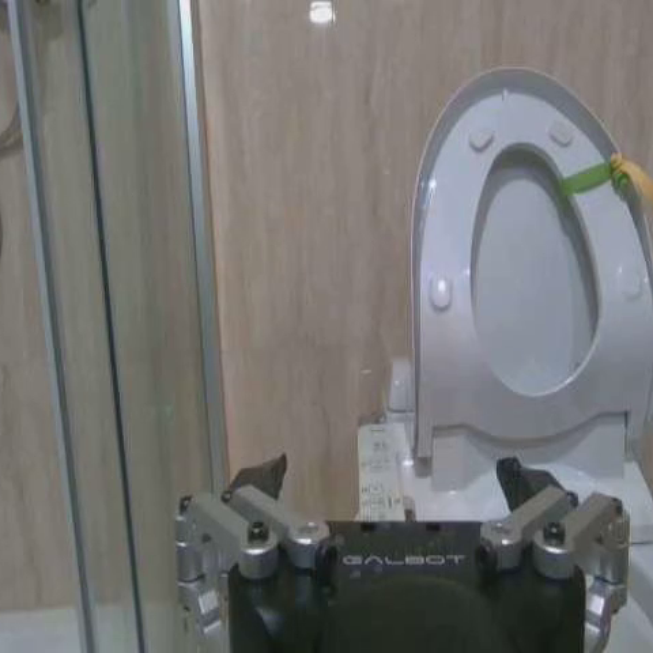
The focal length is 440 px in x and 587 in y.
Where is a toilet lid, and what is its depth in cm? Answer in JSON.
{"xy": [536, 320], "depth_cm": 72.8}
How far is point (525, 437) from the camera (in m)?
0.684
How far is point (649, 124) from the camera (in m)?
0.979
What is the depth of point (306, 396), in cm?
100.6
